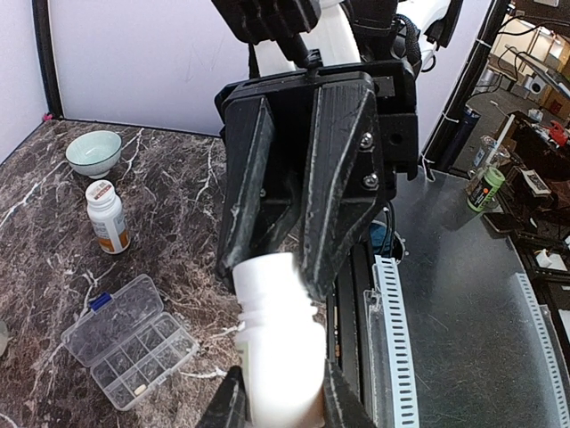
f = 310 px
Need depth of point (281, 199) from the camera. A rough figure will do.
about 15 centimetres
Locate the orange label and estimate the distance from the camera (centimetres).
(107, 243), 39 centimetres
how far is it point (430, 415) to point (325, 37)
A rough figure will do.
about 44 centimetres
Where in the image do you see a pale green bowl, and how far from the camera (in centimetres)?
(93, 152), 50 centimetres
